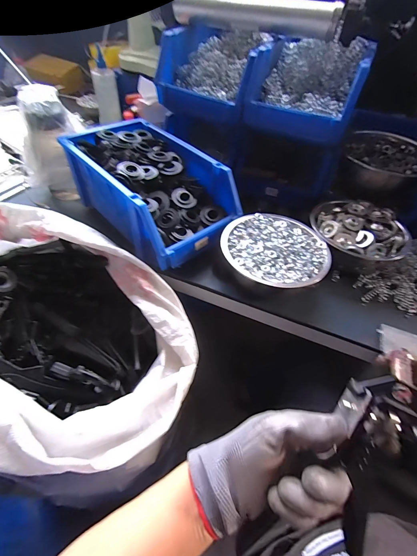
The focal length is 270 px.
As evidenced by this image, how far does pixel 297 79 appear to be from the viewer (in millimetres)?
569

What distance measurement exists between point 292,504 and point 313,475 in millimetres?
28

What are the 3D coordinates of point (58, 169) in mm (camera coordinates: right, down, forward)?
(-326, -235, 592)

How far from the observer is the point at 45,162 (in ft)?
1.895

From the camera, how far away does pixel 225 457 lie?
230 mm

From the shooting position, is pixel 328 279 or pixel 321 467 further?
pixel 328 279

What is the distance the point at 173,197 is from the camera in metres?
0.525

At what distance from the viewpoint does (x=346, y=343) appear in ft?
1.553

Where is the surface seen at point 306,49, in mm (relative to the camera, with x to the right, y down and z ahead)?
(203, -473, 563)

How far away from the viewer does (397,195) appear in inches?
24.83

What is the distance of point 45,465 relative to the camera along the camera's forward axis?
0.923ft

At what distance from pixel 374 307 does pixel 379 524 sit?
1.051 ft

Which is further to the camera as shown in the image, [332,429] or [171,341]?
[171,341]

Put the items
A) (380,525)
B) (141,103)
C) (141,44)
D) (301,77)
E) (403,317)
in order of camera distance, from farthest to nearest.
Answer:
(141,44) > (141,103) > (301,77) > (403,317) > (380,525)

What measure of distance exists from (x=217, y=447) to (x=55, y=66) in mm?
1456

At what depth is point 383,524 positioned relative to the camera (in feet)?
1.235

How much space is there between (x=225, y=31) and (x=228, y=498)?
0.811 meters

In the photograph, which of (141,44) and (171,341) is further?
(141,44)

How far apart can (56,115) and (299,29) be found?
508mm

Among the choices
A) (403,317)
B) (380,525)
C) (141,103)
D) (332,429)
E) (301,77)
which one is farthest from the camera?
(141,103)

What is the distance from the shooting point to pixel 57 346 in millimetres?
487

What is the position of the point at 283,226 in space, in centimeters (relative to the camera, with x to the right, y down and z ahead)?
(14.4, -9.8, 52.0)

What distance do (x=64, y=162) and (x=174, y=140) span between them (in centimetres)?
24.4
